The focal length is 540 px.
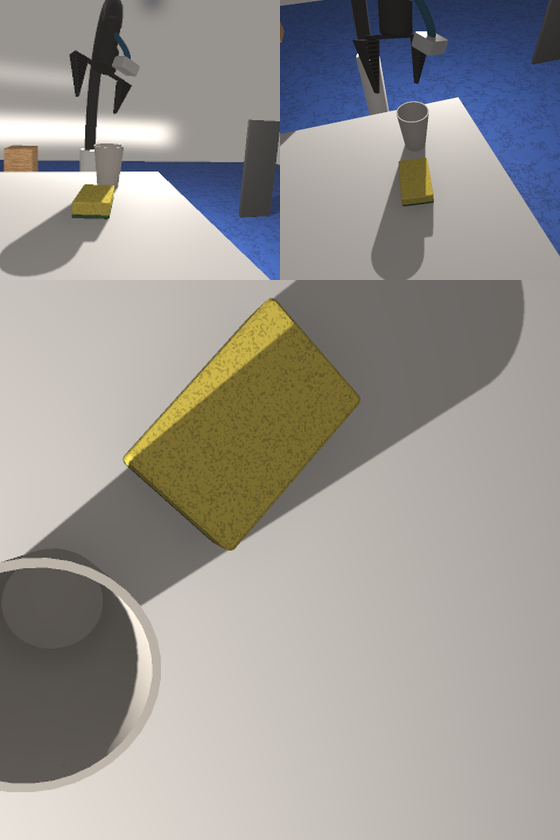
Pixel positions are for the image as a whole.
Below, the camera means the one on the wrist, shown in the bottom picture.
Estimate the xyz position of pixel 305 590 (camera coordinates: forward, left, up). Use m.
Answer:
(0.313, -0.014, -0.017)

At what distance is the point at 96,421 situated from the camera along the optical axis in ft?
0.851

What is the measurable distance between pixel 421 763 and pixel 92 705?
0.242 m

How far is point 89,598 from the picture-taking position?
0.875 ft

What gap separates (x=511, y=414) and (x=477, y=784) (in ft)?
0.824

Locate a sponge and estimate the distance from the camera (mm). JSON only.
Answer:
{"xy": [244, 427], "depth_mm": 255}

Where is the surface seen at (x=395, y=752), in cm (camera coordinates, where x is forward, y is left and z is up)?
(35.4, -7.5, -12.6)

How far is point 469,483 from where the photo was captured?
1.123ft

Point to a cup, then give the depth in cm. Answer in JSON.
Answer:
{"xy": [32, 669], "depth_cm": 23.7}

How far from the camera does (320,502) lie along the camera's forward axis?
12.13 inches

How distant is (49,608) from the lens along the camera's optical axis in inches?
10.26

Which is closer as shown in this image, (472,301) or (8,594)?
(8,594)

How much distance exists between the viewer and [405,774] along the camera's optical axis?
359mm

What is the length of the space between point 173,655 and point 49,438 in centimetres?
12.8

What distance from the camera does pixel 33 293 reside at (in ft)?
0.793

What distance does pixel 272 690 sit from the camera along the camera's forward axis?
0.315 meters

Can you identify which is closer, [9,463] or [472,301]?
[9,463]

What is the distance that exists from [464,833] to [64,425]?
37.2 centimetres

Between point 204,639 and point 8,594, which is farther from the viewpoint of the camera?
point 204,639
